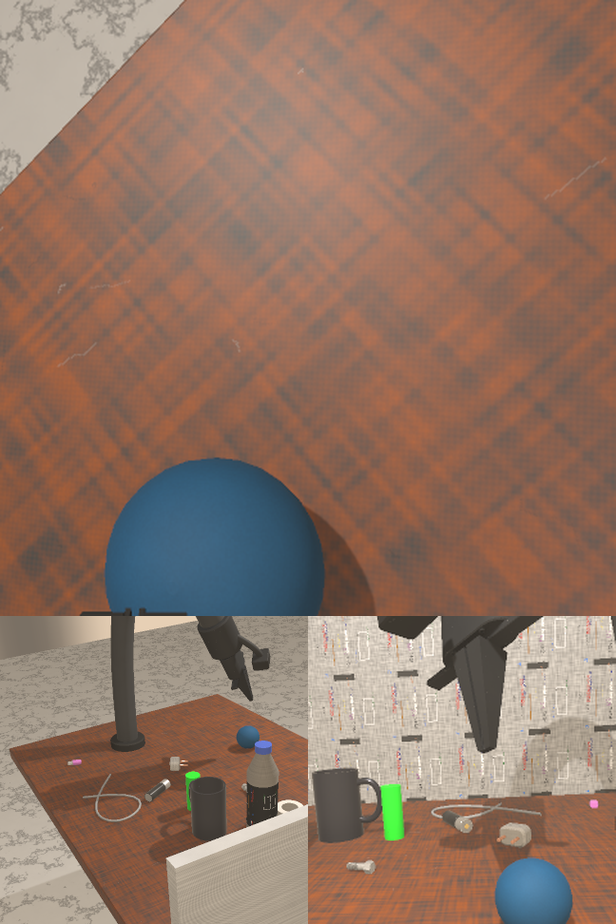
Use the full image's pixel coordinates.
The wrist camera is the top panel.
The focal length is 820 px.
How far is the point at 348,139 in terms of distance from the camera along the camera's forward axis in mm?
249

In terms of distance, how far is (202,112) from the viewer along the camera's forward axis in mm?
262

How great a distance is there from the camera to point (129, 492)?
25.0cm

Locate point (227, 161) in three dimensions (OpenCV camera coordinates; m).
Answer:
(-0.026, -0.046, 0.258)

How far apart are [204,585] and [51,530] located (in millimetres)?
92

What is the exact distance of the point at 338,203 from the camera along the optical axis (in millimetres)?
247

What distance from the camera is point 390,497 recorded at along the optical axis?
0.761 ft

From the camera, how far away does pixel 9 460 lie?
0.261 meters

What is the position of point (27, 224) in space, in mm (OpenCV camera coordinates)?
(-96, -29, 272)

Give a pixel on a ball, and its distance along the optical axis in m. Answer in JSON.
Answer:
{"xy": [219, 560], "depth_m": 0.185}

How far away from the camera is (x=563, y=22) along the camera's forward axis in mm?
240

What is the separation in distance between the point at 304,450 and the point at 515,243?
0.271ft

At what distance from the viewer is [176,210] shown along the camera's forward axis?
259 millimetres
